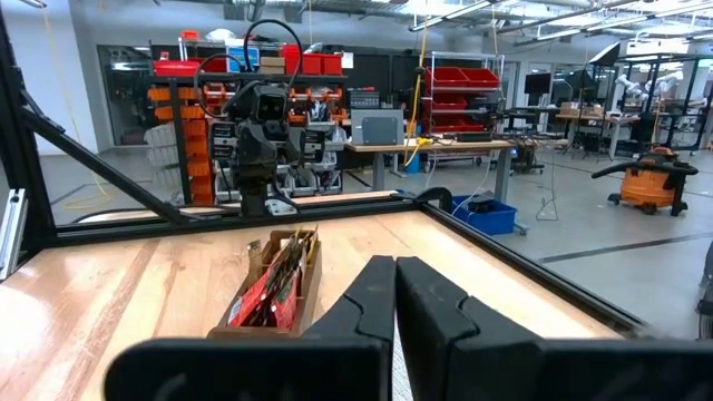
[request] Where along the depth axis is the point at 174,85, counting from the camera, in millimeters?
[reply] 2218 mm
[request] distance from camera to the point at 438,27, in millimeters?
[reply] 5264 mm
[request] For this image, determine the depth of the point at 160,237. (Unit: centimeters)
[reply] 66.9 cm
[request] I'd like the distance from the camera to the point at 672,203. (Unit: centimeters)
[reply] 332.7 cm
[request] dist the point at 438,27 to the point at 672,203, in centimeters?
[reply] 367.2 cm
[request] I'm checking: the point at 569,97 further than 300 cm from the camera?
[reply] Yes
